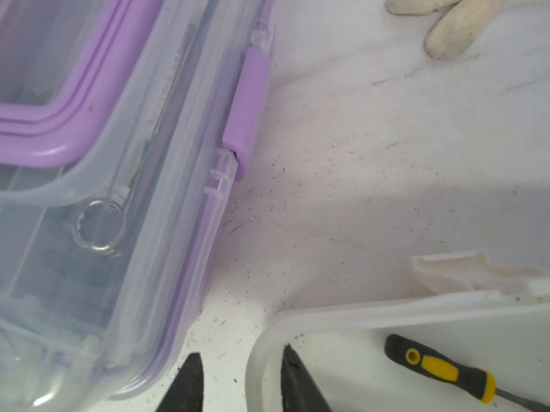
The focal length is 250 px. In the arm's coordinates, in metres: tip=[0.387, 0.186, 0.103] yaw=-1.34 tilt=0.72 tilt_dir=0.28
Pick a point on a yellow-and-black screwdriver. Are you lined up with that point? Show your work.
Yellow-and-black screwdriver: pixel (442, 374)
Where the gripper would land if lowered vertically: (246, 331)
Error right in the picture ~ 0.117 m
Error up in the picture ~ -0.018 m
Picture right, in the arm's axes = (cos(yaw), sin(yaw)) = (cos(-1.34), sin(-1.34)) = (0.229, -0.973)
Picture up, in the arm's axes = (-sin(yaw), cos(yaw)) = (0.973, 0.229)
Move = error right * picture right + error up * picture up = 0.117 * (0.229, -0.973) + (-0.018) * (0.973, 0.229) = (0.009, -0.118) m
Goal = tip + move = (0.387, 0.186) + (0.009, -0.118) = (0.396, 0.068) m
Length of the move = sqrt(0.009**2 + (-0.118)**2) = 0.118 m
Lined up (within 0.02 m)? 0.118 >= 0.02, so no
